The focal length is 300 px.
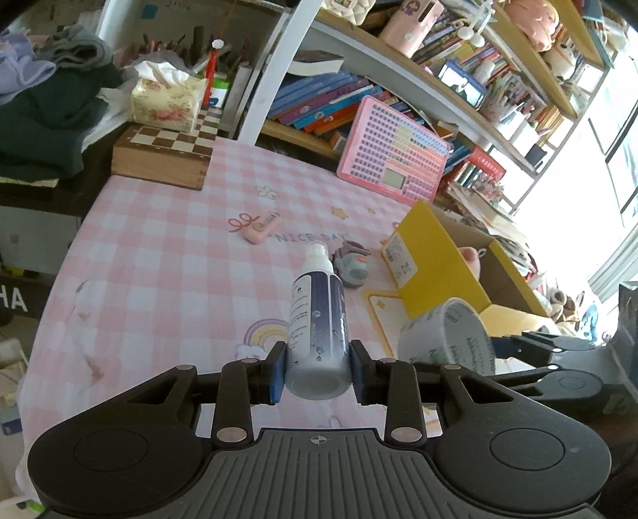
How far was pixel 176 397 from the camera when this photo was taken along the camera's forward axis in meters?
0.072

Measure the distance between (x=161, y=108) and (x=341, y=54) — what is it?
1.895ft

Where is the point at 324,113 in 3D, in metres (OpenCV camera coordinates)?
(0.011, -0.390, 0.645)

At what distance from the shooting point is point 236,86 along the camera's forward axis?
53.8cm

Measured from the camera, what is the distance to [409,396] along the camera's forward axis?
76 mm

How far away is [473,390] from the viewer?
3.15 inches

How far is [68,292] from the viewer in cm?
20.1

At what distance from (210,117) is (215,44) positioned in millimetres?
158

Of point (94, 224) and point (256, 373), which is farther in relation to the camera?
point (94, 224)

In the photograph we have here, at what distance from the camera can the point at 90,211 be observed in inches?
10.66

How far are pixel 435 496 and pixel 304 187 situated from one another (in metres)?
0.547

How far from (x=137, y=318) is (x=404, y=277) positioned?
0.363 m

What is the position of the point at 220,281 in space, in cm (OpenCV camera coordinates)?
(-10.5, 0.7, 30.3)

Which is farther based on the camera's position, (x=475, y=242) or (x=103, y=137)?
(x=475, y=242)

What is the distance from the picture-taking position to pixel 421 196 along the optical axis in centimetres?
77.2

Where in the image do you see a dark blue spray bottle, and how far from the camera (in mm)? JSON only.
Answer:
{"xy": [318, 319], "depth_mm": 141}

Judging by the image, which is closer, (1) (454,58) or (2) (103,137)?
(2) (103,137)

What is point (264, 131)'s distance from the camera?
0.593 meters
